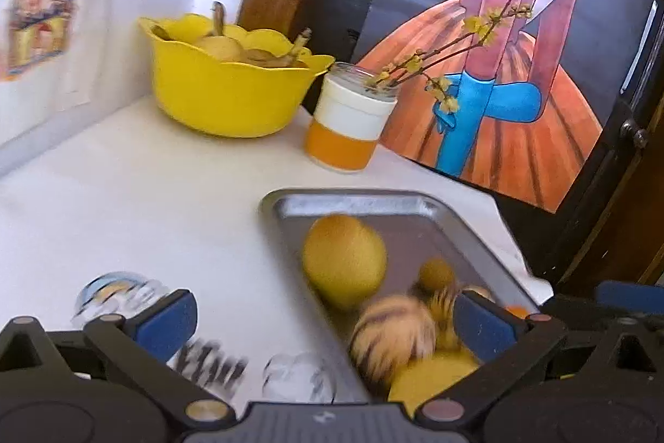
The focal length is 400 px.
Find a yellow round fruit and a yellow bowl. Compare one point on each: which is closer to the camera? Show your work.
Yellow round fruit: pixel (345, 258), depth ≈ 24.1 cm
Yellow bowl: pixel (230, 91), depth ≈ 35.6 cm
Compare the depths: 24.1 < 35.6
Answer: yellow round fruit
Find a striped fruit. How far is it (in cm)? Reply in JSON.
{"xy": [392, 339], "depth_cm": 19.8}
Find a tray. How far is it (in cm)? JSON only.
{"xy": [408, 216], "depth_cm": 38.8}
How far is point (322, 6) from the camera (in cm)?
68.5
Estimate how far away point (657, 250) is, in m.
0.619
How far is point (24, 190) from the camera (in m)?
0.232
